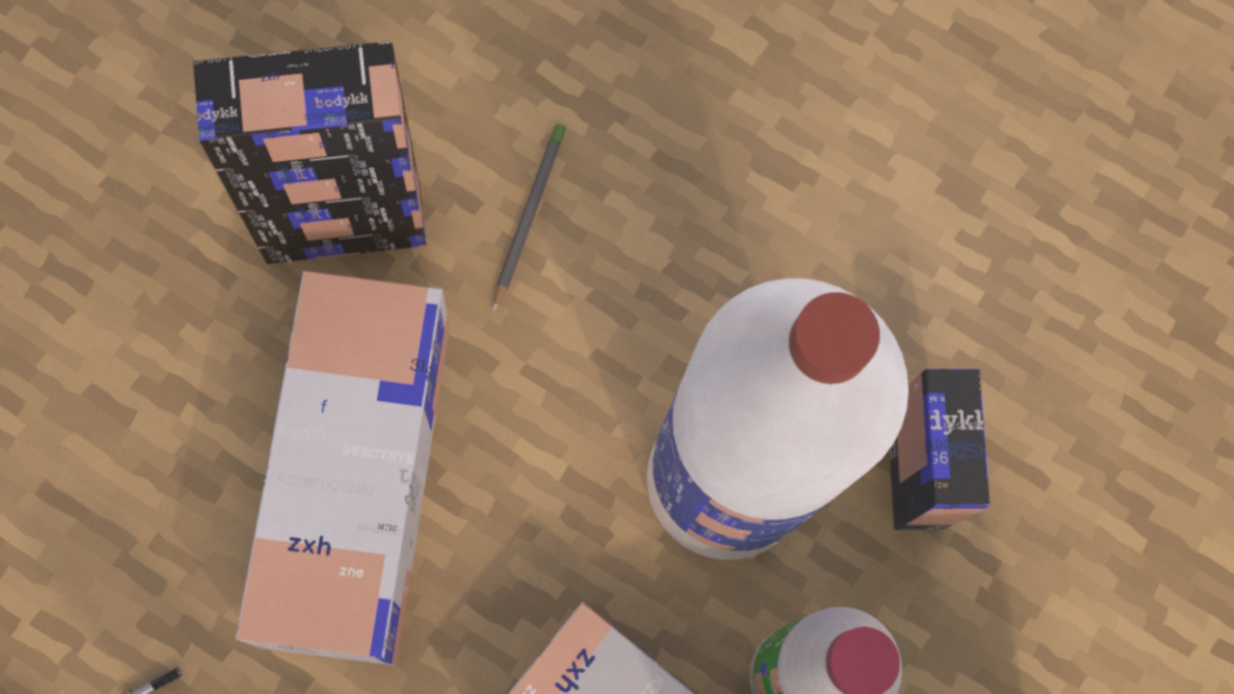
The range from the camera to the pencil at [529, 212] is 86 cm.
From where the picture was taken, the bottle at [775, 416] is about 58 cm away.
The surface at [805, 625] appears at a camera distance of 71 cm.
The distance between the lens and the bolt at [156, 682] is 79 cm.
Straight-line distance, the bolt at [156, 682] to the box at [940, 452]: 42 cm.
